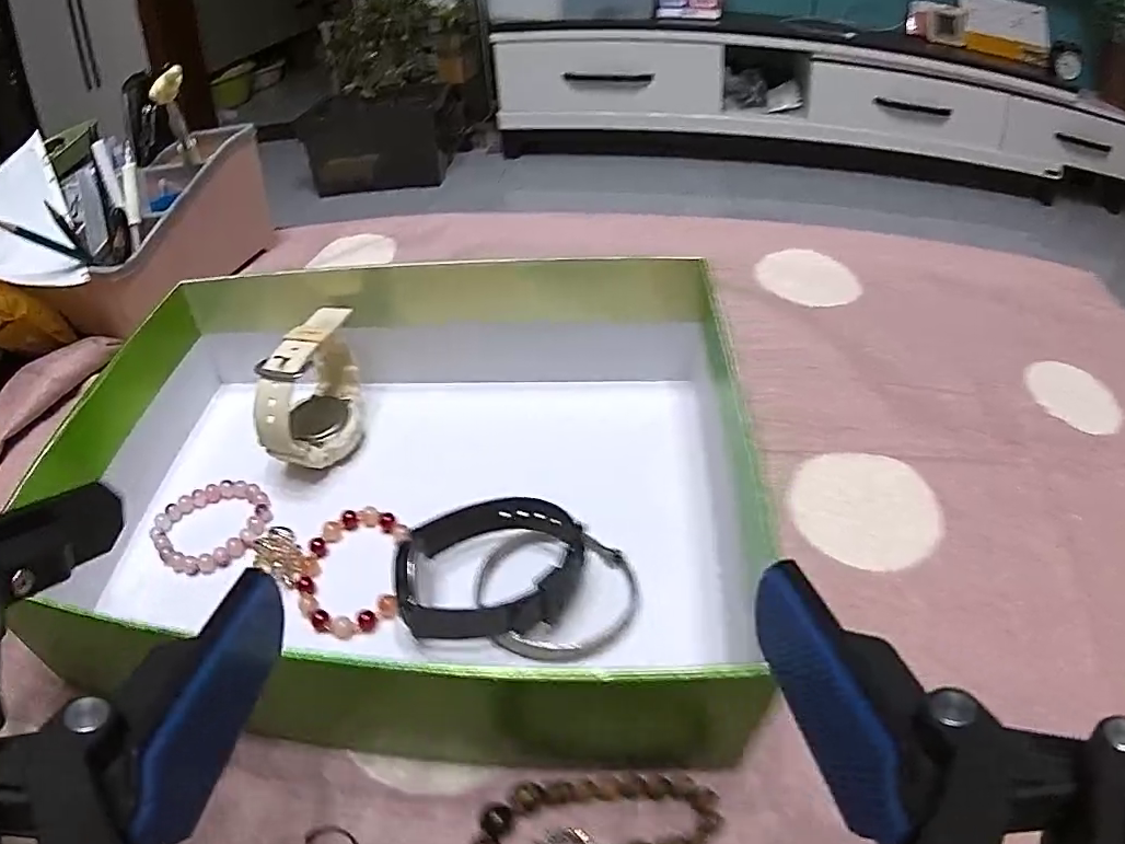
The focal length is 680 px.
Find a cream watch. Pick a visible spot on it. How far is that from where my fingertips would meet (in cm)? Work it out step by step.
Where the fingertips would meet: at (528, 577), depth ≈ 12.9 cm
Cream watch: at (311, 434), depth ≈ 30.8 cm
Forward = object depth - fingertip depth = 30.8 - 12.9 = 17.9 cm
Right of the fingertips ≈ -10.1 cm
Down from the fingertips ≈ -1.6 cm
Total distance = √(forward² + right² + down²) = √(17.9² + (-10.1)² + (-1.6)²) = 20.6 cm
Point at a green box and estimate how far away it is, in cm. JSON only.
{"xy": [590, 320], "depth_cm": 32.4}
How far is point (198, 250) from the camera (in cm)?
44.3
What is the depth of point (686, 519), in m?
0.273
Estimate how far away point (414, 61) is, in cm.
178.8
